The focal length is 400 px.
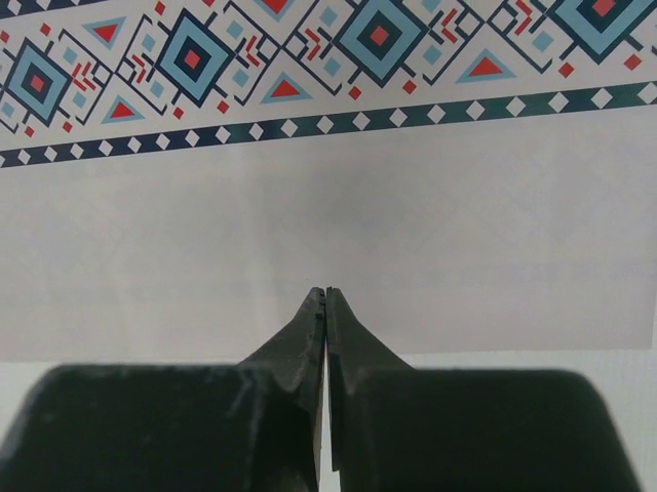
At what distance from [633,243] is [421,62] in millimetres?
138

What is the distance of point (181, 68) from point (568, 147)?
198mm

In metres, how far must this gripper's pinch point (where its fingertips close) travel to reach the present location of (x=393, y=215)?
0.08

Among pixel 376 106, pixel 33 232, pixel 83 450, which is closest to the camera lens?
pixel 83 450

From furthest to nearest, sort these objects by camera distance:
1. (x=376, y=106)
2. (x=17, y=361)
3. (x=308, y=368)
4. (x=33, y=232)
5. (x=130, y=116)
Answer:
(x=17, y=361)
(x=33, y=232)
(x=130, y=116)
(x=376, y=106)
(x=308, y=368)

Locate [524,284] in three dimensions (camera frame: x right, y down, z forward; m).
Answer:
(0.103, 0.019, 0.210)

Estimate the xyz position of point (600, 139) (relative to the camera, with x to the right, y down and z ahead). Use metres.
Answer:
(0.128, -0.052, 0.187)

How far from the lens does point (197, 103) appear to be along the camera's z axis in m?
0.21

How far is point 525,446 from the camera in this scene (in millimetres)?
30

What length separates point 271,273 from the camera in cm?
23.1

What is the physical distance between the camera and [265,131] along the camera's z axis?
210 millimetres

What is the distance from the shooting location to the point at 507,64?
0.606 ft

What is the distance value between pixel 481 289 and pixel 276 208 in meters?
0.12

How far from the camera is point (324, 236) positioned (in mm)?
220

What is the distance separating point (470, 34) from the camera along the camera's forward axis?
184 mm

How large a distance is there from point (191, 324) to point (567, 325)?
0.22 meters

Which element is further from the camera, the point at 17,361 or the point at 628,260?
the point at 17,361

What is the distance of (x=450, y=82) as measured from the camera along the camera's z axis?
191mm

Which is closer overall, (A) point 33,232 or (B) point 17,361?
(A) point 33,232

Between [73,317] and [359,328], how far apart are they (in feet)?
0.79

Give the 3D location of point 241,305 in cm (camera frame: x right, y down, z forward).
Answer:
(-5.3, 3.4, 24.0)

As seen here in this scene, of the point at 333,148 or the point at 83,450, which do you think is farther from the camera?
the point at 333,148

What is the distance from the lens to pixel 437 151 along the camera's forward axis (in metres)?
0.20

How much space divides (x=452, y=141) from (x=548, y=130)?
0.147 feet

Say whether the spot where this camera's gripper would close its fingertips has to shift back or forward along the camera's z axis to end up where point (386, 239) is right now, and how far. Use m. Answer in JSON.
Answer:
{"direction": "forward", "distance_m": 0.066}

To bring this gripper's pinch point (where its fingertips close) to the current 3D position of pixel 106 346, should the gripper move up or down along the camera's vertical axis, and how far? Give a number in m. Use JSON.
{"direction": "down", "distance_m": 0.048}

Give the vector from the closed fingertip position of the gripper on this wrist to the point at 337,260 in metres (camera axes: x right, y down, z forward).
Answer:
(0.005, -0.011, 0.074)
